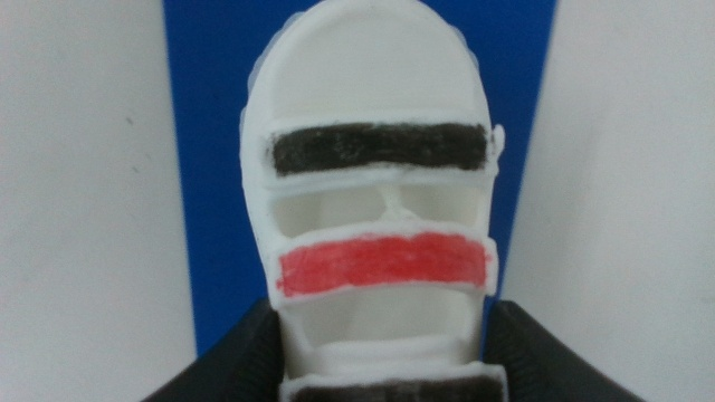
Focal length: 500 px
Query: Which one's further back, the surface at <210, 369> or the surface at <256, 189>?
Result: surface at <256, 189>
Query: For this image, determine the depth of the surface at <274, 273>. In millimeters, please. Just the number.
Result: 106
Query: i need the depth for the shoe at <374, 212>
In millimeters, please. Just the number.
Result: 104
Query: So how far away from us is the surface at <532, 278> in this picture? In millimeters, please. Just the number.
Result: 181
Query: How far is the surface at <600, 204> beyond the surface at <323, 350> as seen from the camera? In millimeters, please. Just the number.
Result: 68
